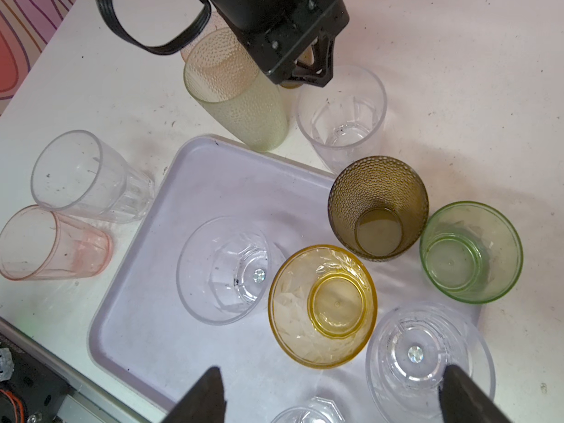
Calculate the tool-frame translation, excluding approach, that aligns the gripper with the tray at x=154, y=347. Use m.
0.186 m to the left and 0.193 m down

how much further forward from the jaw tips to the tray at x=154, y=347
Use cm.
Around 17.8 cm

